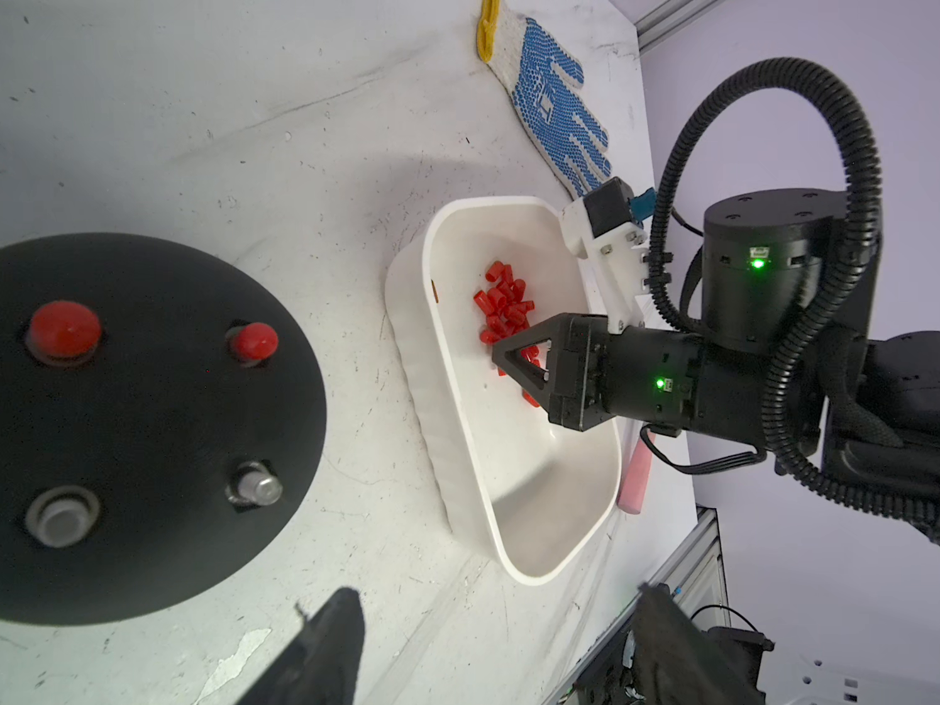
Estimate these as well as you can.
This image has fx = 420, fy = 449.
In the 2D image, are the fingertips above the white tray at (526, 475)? No.
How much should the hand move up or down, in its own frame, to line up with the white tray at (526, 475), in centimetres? It's 16.1 centimetres down in the gripper's frame.
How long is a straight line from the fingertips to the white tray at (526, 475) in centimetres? The gap is 28.7 centimetres.
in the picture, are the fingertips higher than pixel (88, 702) Yes.
